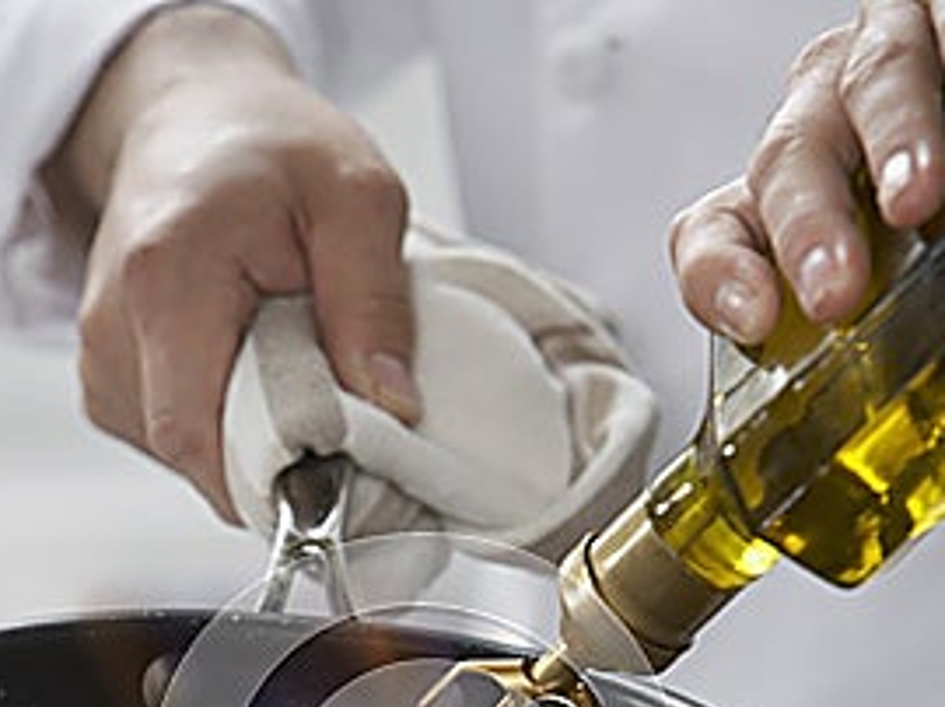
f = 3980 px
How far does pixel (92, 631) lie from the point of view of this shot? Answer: Somewhere near 3.7 feet.
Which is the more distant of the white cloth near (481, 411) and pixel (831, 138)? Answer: That would be the white cloth near (481, 411).
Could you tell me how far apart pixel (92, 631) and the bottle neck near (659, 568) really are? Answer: ~0.7 feet
